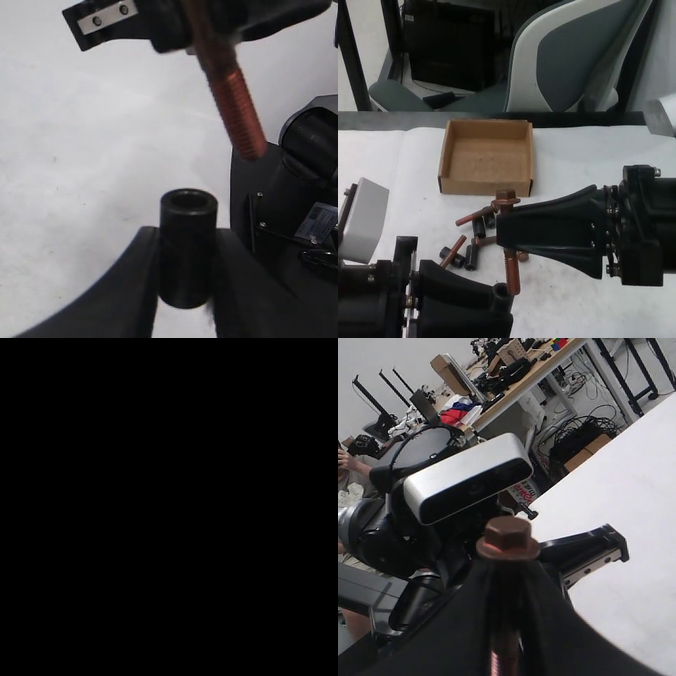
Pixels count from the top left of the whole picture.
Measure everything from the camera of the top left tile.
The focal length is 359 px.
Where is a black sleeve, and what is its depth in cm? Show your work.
Position in the image: (189, 247)
Opposite edges: (185, 309), (189, 188)
Span in the image = √((189 - 185)² + (309 - 188)²) = 121 px
Real span ≈ 3.7 cm
Distance from the camera = focal length · real span / span in the image = 359 · 3.7 / 121 = 11.0 cm
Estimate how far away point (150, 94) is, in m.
0.744
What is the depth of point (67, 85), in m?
0.676
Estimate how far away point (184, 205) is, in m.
0.113
